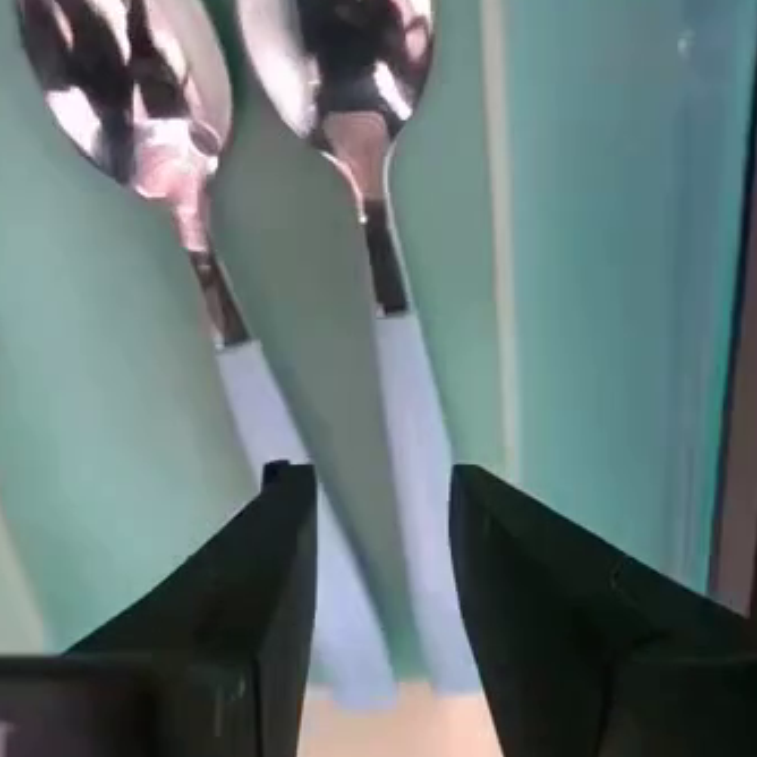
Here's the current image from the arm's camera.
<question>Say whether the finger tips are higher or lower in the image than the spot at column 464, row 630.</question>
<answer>Higher.</answer>
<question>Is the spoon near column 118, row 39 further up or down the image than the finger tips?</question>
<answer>Up.</answer>
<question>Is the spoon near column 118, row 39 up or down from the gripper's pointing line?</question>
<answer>Up.</answer>
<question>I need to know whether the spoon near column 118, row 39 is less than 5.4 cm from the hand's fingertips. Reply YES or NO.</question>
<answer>NO.</answer>
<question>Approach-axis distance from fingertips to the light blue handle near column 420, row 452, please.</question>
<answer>3.8 cm.</answer>
